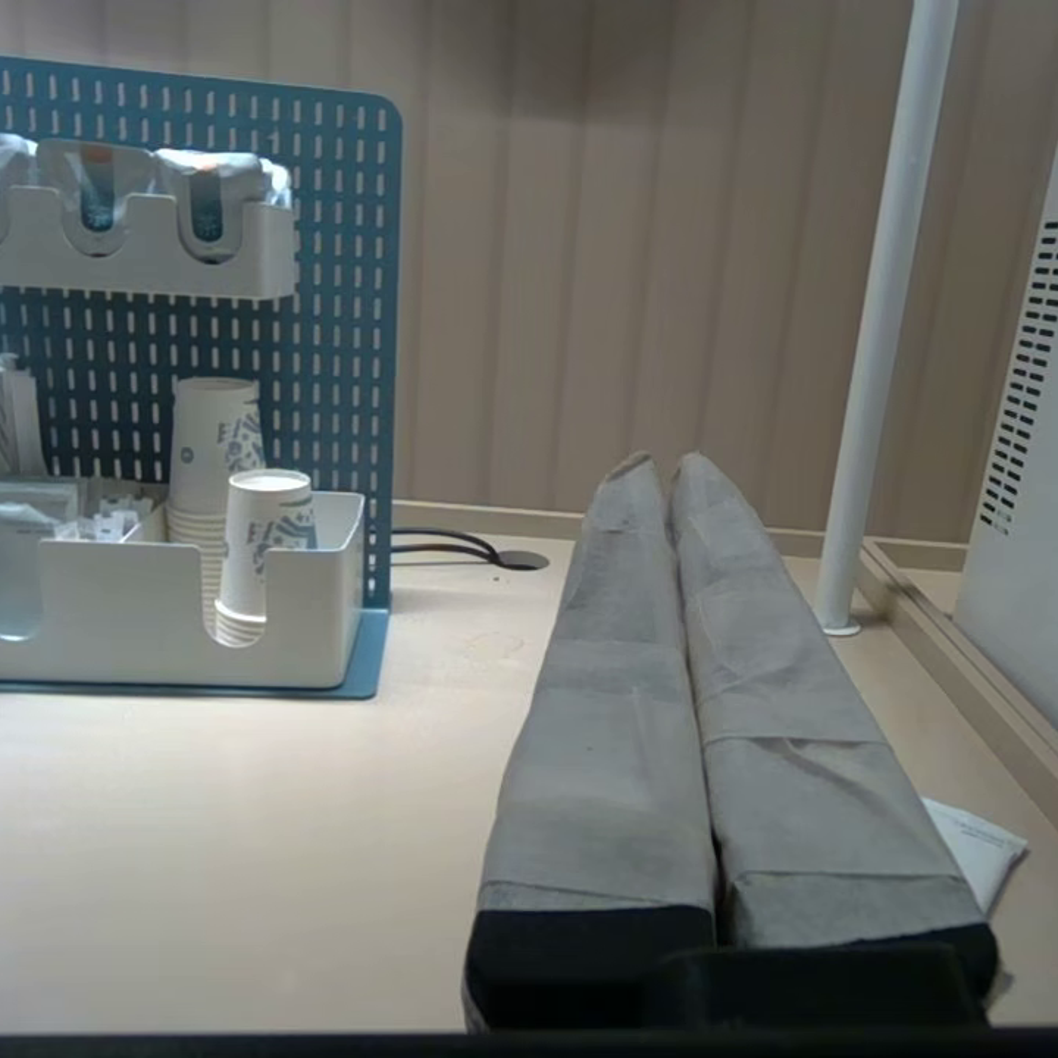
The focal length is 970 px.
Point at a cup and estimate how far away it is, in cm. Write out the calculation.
Location: (271, 494)
Edges: (227, 539), (312, 548)
Size in the image = √((312 - 227)² + (548 - 539)²) = 85 px
Actual size ≈ 5.3 cm
Depth = focal length × actual size / size in the image = 970 × 5.3 / 85 = 60.5 cm
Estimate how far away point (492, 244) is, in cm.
94.2
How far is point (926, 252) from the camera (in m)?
0.953
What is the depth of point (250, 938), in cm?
43.1
